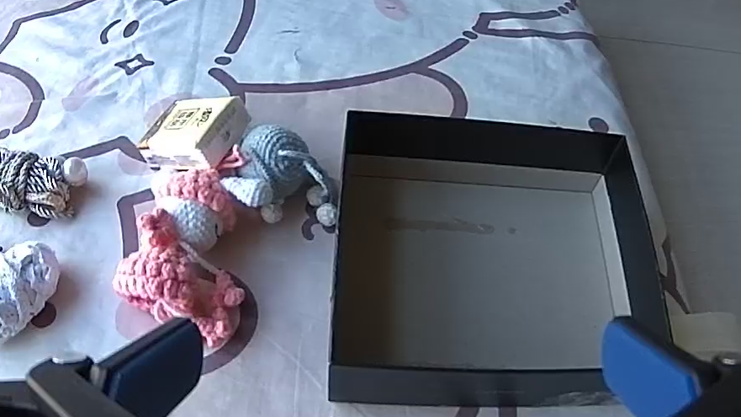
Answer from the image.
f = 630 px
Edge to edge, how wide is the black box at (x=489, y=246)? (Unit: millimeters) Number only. 209
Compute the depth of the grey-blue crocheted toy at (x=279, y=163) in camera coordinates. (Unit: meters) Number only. 0.403
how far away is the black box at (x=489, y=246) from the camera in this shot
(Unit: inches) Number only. 16.9
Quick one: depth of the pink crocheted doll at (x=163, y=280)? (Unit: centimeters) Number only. 34.0
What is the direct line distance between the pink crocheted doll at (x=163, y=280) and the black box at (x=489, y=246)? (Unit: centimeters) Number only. 21.8
